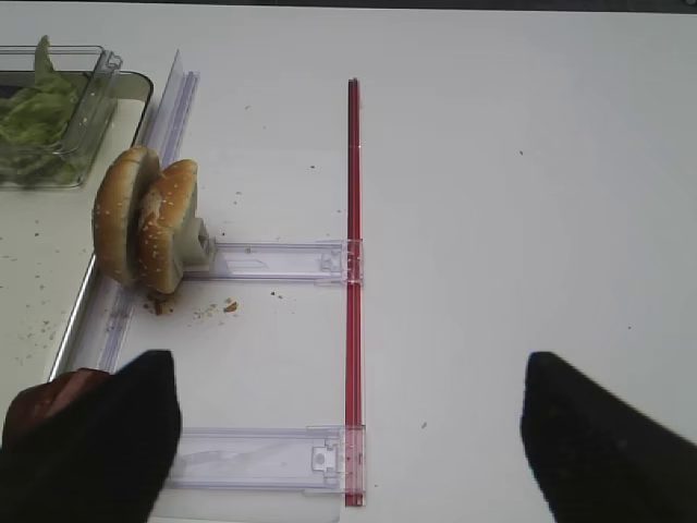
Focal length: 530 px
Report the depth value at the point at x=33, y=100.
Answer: 18.0 inches
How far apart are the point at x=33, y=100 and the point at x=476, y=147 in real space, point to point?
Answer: 15.4 inches
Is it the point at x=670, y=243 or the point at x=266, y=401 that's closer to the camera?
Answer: the point at x=266, y=401
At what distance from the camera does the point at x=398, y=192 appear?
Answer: 17.9 inches
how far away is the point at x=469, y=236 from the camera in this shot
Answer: 16.8 inches
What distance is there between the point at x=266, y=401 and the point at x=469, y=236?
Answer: 8.0 inches
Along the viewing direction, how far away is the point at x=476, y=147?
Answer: 19.4 inches
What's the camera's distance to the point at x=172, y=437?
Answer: 4.6 inches
